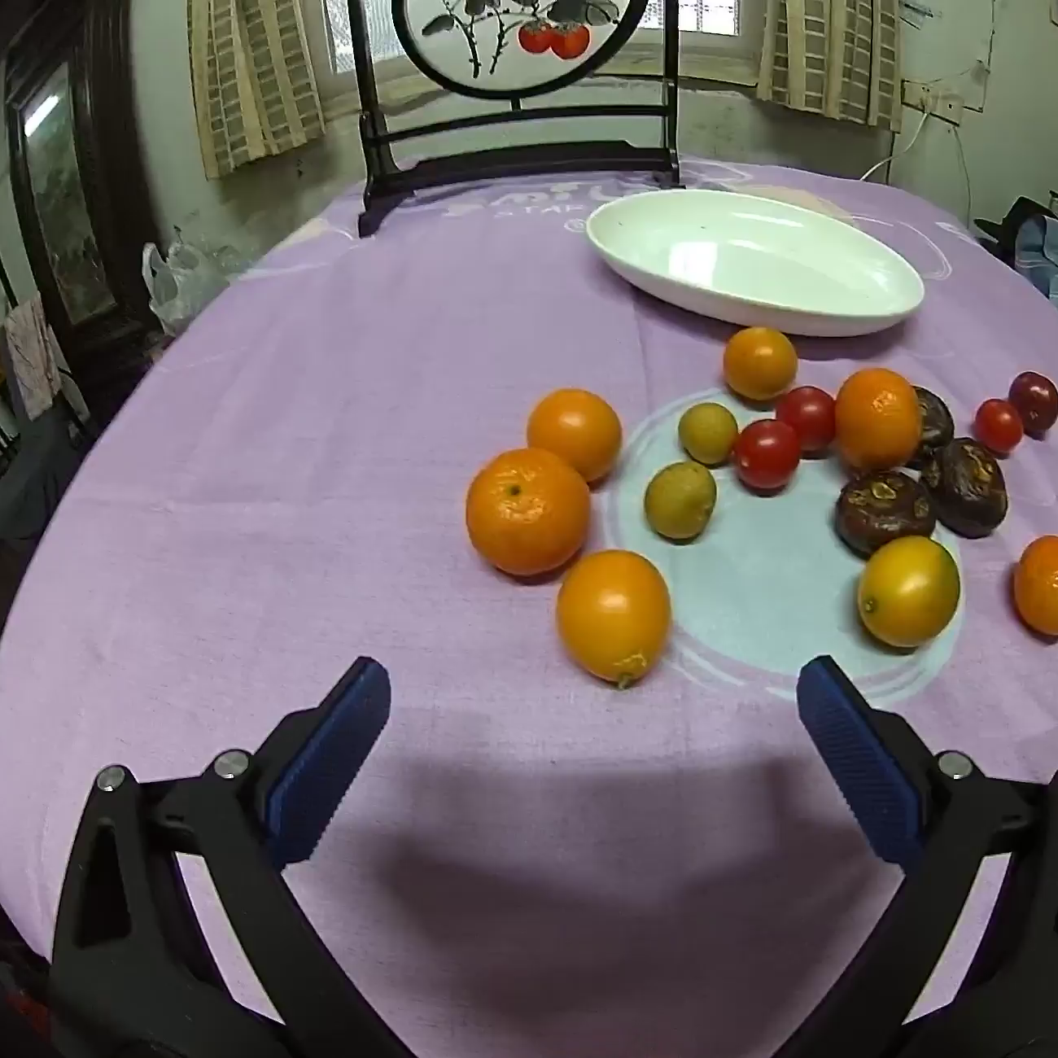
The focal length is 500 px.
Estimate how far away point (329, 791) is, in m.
0.07
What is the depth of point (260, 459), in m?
0.22
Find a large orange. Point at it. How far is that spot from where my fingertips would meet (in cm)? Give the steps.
Where the fingertips would meet: at (591, 647), depth ≈ 13.1 cm
Large orange: at (526, 504), depth ≈ 16.0 cm
Forward = object depth - fingertip depth = 16.0 - 13.1 = 2.9 cm
Right of the fingertips ≈ -2.1 cm
Down from the fingertips ≈ -3.9 cm
Distance = √(forward² + right² + down²) = √(2.9² + (-2.1)² + (-3.9)²) = 5.3 cm
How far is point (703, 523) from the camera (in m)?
0.18
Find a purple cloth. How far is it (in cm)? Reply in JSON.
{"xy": [553, 861], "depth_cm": 11.7}
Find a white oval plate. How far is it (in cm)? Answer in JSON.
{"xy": [725, 255], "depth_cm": 35.1}
